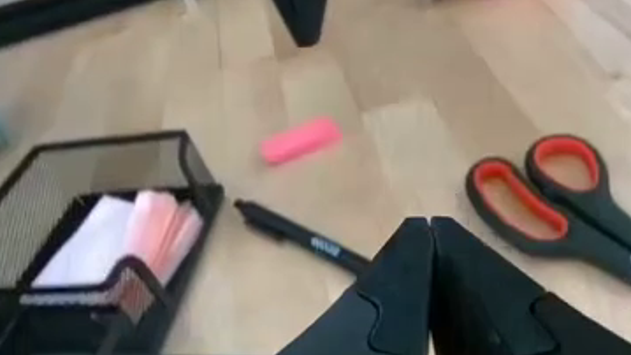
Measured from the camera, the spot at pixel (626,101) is 31.5 cm away.
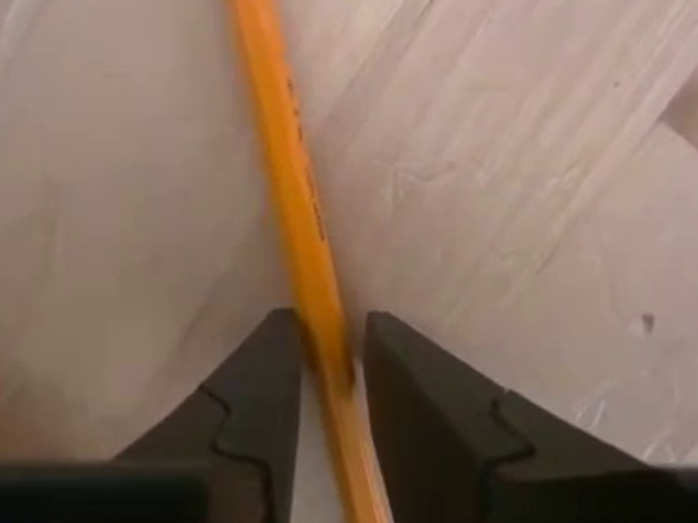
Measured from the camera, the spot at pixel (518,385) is 10.5 cm away.
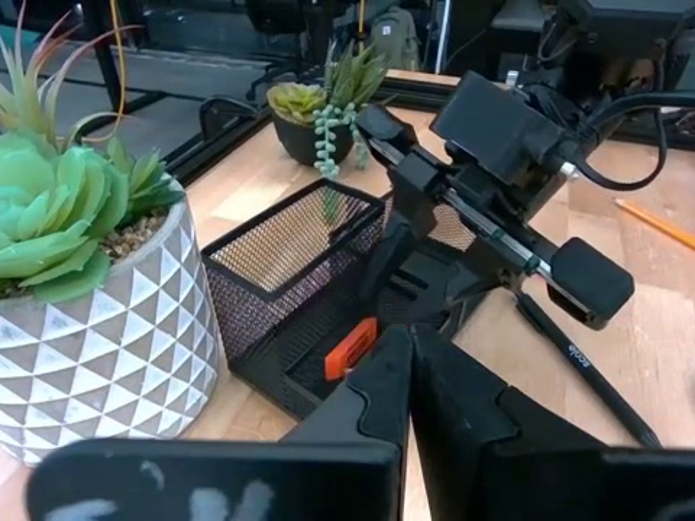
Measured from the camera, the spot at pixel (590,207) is 47.0 cm away.
